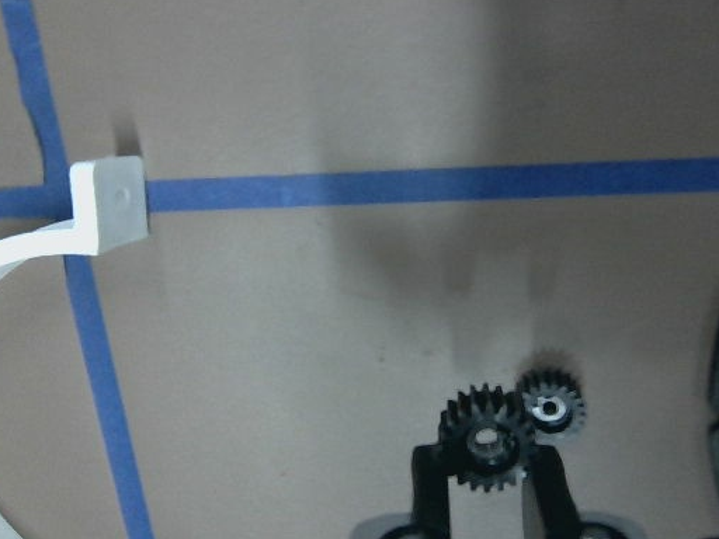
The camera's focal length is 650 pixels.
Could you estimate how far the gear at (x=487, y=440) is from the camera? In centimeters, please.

15.7 cm

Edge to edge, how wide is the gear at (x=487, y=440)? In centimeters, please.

2.1 cm

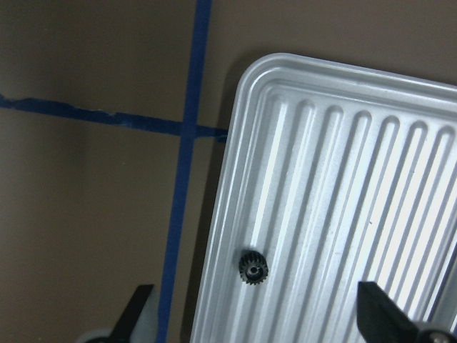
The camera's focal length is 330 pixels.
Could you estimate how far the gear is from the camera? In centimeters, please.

24.0 cm

